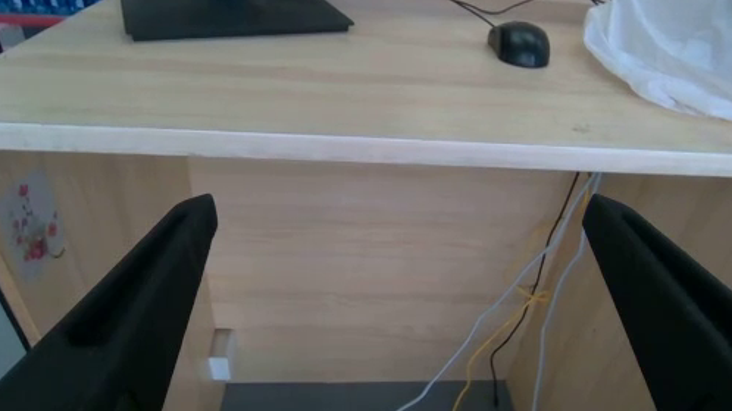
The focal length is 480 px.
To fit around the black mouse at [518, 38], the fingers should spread 0.060 m.
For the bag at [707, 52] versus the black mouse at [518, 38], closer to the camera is the bag.
